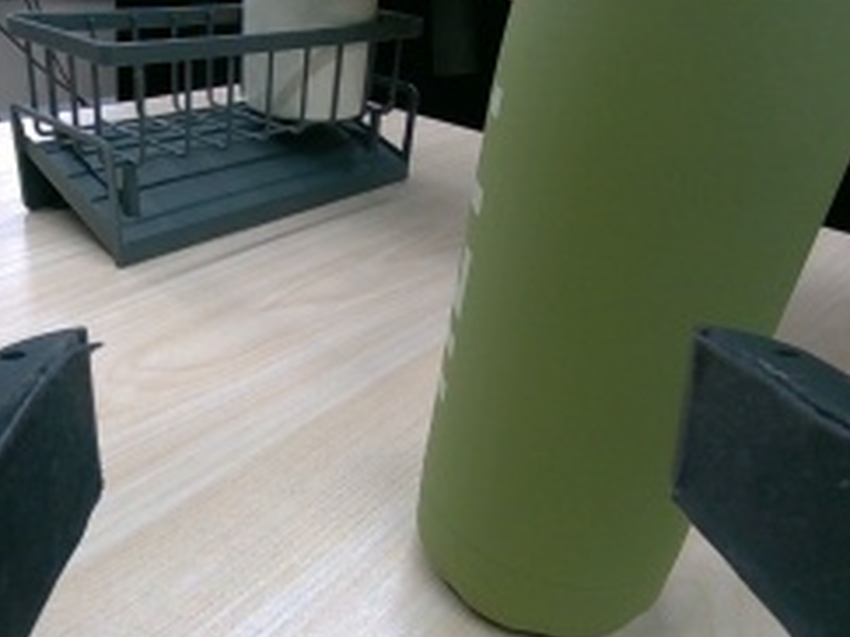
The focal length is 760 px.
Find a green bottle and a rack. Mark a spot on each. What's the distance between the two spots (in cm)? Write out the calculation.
Green bottle: pixel (708, 5), depth ≈ 12.1 cm
Rack: pixel (197, 162), depth ≈ 43.1 cm
Gap in the image plane ≈ 13.8 cm
Depth gap = 43.1 - 12.1 = 31.0 cm
Straight-line distance = √(gap in the image plane² + depth gap²) = √(13.8² + 31.0²) = 33.9 cm
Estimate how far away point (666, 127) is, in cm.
13.0
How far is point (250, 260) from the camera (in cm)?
38.5
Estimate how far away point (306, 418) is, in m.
0.27
